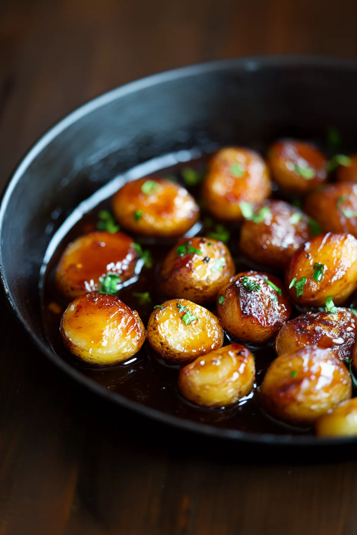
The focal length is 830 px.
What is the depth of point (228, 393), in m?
0.394
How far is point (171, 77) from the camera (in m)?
0.532
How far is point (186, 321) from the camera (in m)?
0.417
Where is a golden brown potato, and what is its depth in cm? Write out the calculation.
Location: (305, 385)
Edge pixels: (260, 401), (347, 369)
Apparent size = √((347 - 260)² + (401 - 369)²) = 93 px
Actual size ≈ 4.3 cm
Distance = focal length × actual size / apparent size = 830 × 4.3 / 93 = 38.4 cm
